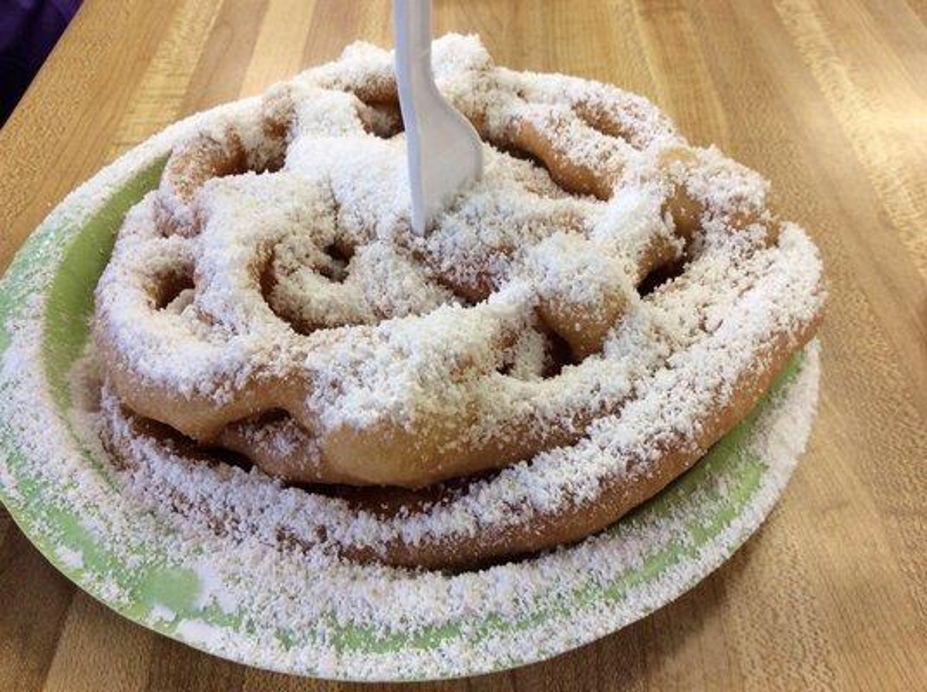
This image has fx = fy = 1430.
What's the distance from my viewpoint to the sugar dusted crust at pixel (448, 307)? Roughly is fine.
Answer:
36 centimeters
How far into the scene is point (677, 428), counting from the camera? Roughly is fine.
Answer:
34 centimeters
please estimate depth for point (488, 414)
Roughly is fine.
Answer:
34 centimeters
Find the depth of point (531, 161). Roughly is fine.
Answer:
43 centimeters
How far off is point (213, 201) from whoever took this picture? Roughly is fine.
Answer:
39 centimeters
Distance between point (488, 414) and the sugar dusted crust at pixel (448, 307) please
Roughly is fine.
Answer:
3 centimeters
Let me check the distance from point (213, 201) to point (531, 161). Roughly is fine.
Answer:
10 centimeters
